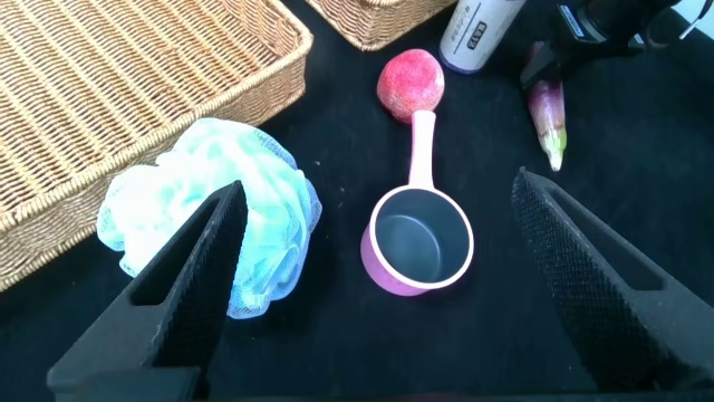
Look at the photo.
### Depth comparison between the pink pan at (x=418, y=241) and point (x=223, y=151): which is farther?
pink pan at (x=418, y=241)

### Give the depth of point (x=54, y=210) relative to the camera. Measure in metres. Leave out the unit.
0.245

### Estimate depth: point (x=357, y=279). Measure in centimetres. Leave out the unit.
31.9

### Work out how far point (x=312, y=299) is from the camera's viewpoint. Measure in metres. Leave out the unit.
0.304

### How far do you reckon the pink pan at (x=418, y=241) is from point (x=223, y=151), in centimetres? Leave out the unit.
19.7

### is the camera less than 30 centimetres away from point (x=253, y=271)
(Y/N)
Y.

